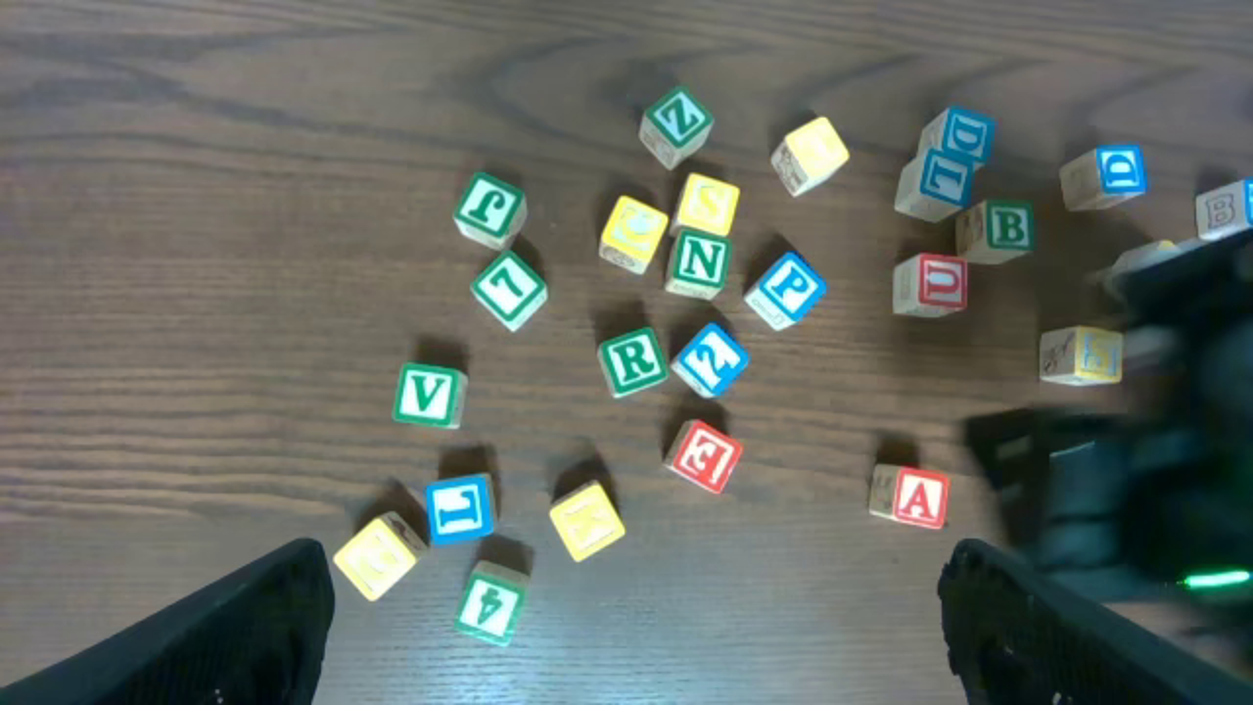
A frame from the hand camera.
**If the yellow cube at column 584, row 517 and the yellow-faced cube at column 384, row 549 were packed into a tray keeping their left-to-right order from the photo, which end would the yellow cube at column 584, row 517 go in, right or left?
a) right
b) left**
a

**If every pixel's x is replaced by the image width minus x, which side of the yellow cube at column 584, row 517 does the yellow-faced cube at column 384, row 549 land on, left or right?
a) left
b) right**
b

